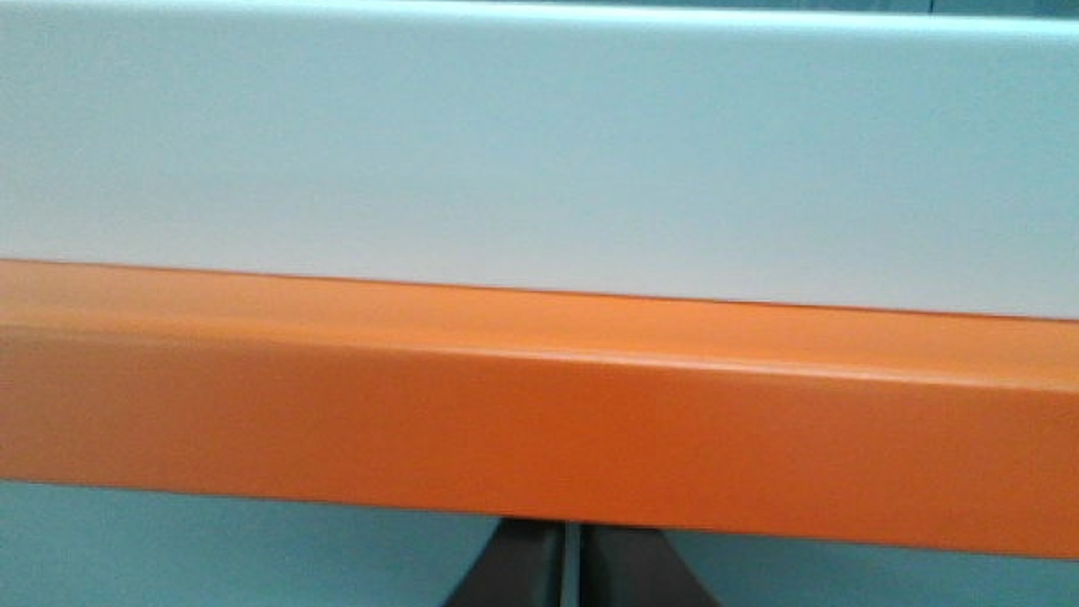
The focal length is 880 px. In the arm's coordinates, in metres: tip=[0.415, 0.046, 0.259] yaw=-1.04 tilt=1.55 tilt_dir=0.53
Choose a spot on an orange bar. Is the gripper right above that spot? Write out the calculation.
Orange bar: at (965, 432)
Where the gripper would land: (573, 540)
Offset right in the picture ≈ 0.043 m
Offset up in the picture ≈ -0.015 m, ignoring height (the point only appears above the landing spot because of the viewpoint)
Picture right, in the arm's axes = (cos(yaw), sin(yaw)) = (cos(-1.04), sin(-1.04)) = (0.506, -0.862)
Picture up, in the arm's axes = (-sin(yaw), cos(yaw)) = (0.862, 0.506)
Move = offset right × picture right + offset up × picture up = 0.043 × (0.506, -0.862) + (-0.015) × (0.862, 0.506) = (0.009, -0.045) m
New position = tip + move = (0.415, 0.046) + (0.009, -0.045) = (0.424, 0.001) m
Distance to move = √(0.009² + (-0.045)²) = 0.046 m
Lined up (within 0.02 m)? 0.046 ≥ 0.02, so no
